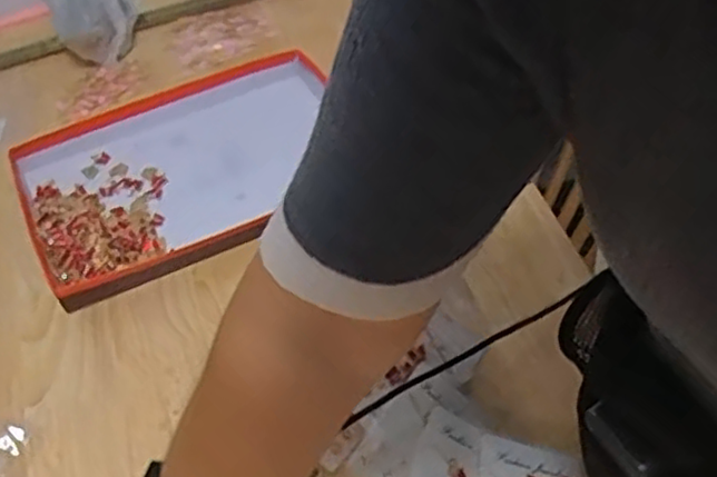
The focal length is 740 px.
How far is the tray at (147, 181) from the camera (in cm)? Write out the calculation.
Opposite edges: (18, 201), (324, 85)
Actual span ≈ 33.5 cm
Span in pixels = √((324 - 18)² + (201 - 85)²) = 327 px
Depth = focal length × actual span / span in pixels = 740 × 33.5 / 327 = 75.8 cm
